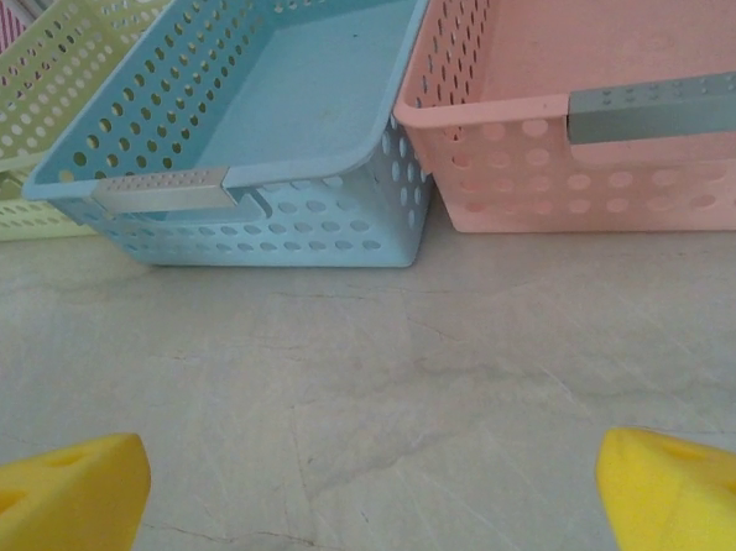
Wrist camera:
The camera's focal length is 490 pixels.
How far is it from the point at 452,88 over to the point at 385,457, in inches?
7.0 inches.
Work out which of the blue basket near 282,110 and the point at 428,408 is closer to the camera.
The point at 428,408.
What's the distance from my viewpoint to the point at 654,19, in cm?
28.3 centimeters.
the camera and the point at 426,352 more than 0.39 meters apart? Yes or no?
No.
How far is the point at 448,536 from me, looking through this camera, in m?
0.172 meters.
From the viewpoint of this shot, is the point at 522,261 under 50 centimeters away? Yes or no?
Yes.
